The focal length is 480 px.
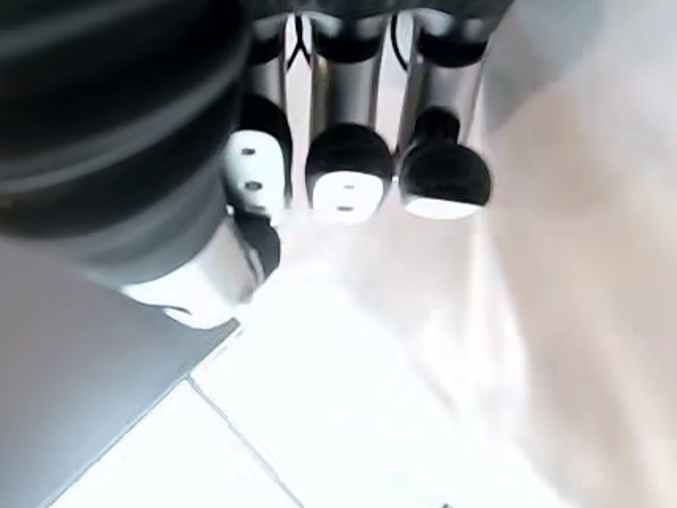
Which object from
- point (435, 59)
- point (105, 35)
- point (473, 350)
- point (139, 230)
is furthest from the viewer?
point (473, 350)

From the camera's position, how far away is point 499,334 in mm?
251

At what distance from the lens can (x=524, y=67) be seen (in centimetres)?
18.8

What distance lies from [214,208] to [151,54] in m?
0.036

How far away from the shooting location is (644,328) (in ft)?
0.675

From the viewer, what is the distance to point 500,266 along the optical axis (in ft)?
0.772

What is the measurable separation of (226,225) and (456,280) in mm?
170

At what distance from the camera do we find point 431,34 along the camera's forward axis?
0.109 m

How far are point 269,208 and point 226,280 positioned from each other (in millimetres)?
26

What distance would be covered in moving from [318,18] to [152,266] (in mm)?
69

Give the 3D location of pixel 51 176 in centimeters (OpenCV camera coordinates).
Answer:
(-3.7, -1.0, 5.6)

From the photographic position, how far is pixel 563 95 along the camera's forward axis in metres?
0.185

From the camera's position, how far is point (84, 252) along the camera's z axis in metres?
0.069

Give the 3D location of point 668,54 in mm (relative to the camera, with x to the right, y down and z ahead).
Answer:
(102, -63, 163)

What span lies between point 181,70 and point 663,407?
0.231 m

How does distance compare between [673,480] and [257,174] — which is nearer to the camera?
[257,174]

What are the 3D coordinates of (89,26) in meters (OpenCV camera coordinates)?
(-0.027, -0.025, 0.047)

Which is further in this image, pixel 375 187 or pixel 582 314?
pixel 582 314

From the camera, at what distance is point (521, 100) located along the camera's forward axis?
194 millimetres

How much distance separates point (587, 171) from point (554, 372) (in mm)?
98

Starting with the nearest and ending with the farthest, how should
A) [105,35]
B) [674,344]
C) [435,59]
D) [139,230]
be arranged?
[105,35]
[139,230]
[435,59]
[674,344]

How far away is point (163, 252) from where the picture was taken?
0.265ft

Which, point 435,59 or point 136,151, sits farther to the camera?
point 435,59
